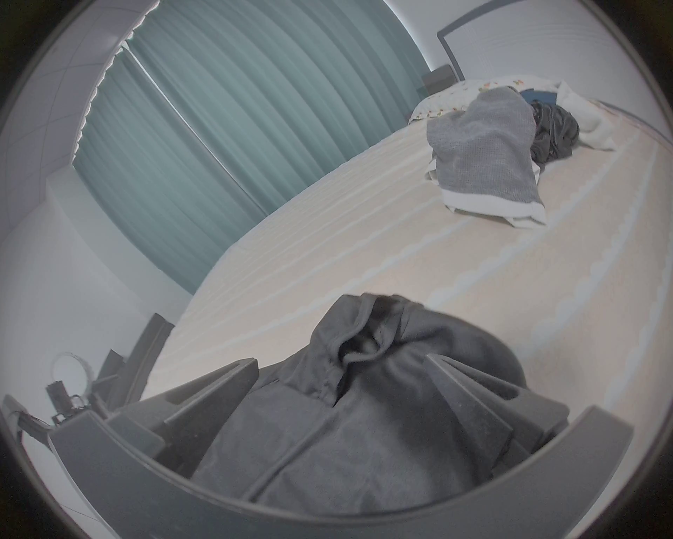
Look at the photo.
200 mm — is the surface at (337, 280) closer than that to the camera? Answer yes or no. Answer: No.
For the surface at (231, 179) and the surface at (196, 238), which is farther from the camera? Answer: surface at (196, 238)
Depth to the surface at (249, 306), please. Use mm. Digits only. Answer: 363
